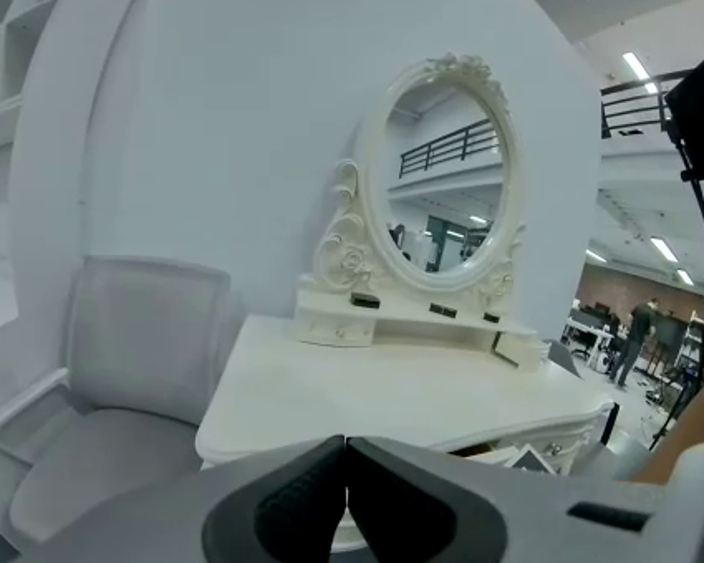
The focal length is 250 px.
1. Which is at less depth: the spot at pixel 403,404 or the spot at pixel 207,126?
spot at pixel 403,404
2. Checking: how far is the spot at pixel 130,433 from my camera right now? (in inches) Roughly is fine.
18
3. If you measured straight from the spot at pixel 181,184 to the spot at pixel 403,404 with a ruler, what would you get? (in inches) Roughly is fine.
28
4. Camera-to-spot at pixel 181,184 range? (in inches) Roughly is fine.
22
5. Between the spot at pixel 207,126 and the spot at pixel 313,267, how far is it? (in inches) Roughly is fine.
18
